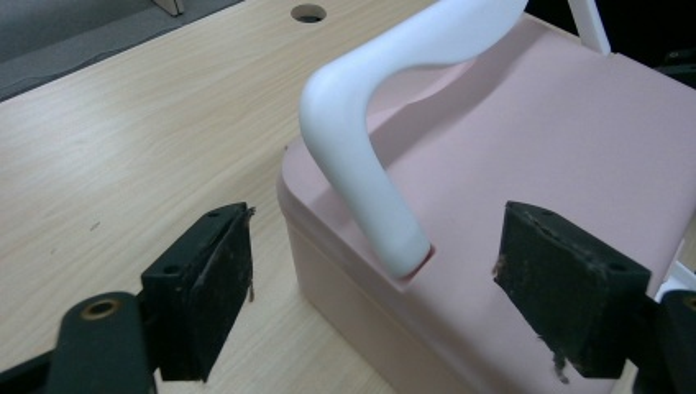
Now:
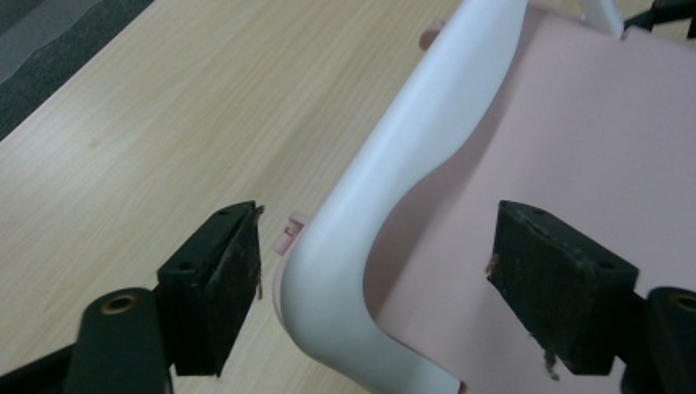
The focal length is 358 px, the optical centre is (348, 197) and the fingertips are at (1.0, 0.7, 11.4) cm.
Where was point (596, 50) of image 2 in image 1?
[585, 63]
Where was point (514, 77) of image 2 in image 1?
[507, 69]
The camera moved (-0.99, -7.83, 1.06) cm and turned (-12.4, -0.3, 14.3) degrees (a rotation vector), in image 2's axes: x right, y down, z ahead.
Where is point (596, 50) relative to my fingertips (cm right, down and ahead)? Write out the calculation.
In image 1: (585, 63)
Lens distortion: small
Without the rotation = (585, 63) rotated by (12.4, 0.3, -14.3) degrees = (564, -101)
Disparity in y = -101 − 50 = -151 px
Pixels from centre = -101 − 197 = -298 px
Depth = (focal length × move down − pixels from centre × move ahead) / disparity = (358 × (-7.83) − (-298) × 1.06) / (-151) = (-2803.14 − (-315.88)) / (-151) = -2487.26 / (-151) = 16.5 cm
Right of the camera ≈ 11.6 cm
Down from the camera ≈ -6.8 cm
Offset = (right, down, depth) − fingertips = (11.6, -6.8, 16.5) − (1.0, 0.7, 11.4) = (10.6, -7.5, 5.1) cm
Would the fingertips close on that exact spot? no
